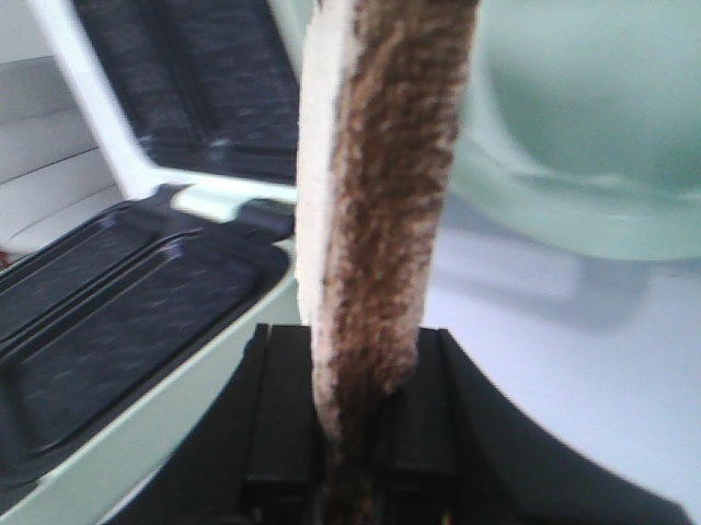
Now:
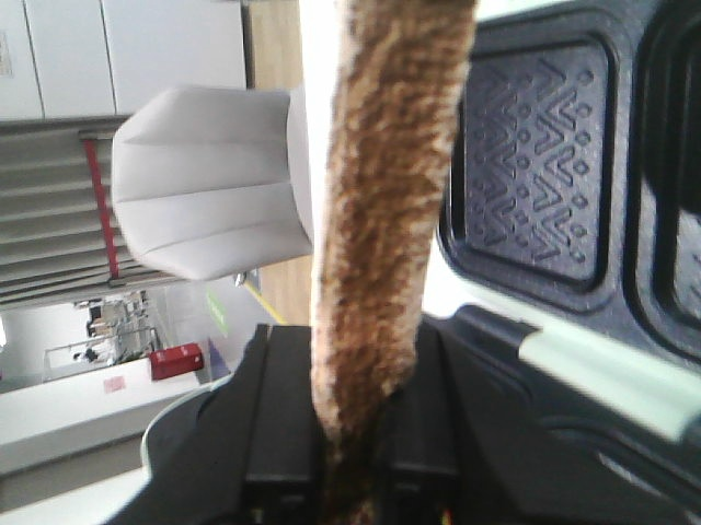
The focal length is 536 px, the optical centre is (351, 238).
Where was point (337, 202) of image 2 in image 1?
moved
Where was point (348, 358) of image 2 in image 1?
moved
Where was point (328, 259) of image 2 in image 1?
moved
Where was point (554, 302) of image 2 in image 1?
[183, 162]
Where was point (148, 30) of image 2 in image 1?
out of view
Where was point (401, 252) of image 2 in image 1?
moved
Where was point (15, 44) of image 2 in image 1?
out of view
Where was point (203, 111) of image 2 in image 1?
[14, 83]
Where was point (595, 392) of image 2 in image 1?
[194, 212]
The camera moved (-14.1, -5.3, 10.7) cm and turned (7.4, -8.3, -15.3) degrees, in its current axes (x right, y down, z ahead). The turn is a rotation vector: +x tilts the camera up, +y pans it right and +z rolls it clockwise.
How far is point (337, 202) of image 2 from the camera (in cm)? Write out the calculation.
Same point in image 1: it moved, so can't triangulate
Estimated depth ≈ 7.4 cm
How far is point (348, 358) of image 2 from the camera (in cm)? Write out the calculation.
Same point in image 1: it moved, so can't triangulate
Estimated depth ≈ 8.3 cm
